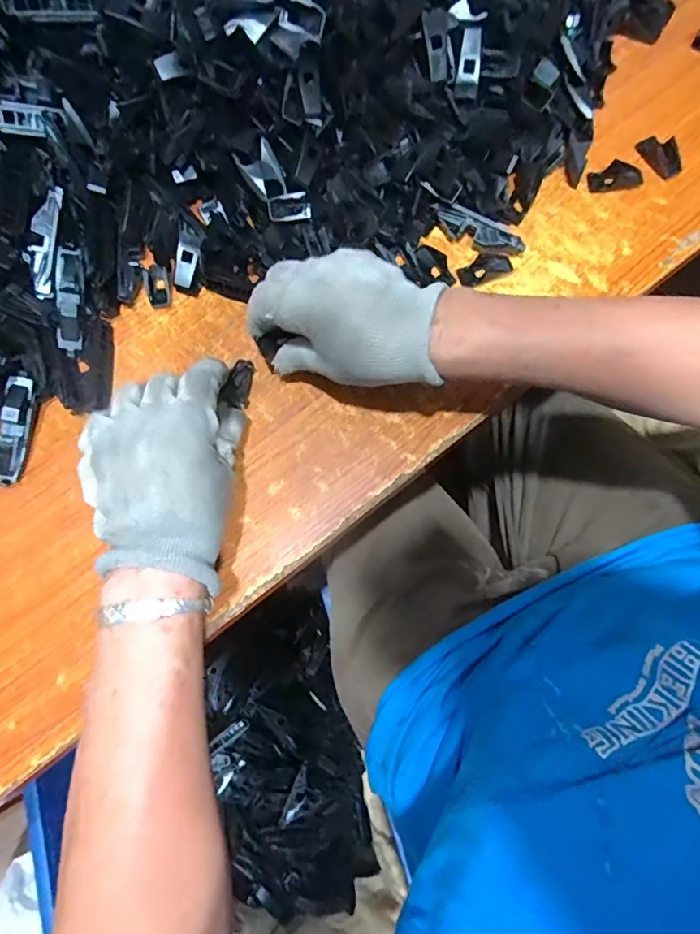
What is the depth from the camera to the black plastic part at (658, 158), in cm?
40.5
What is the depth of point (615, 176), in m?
0.40
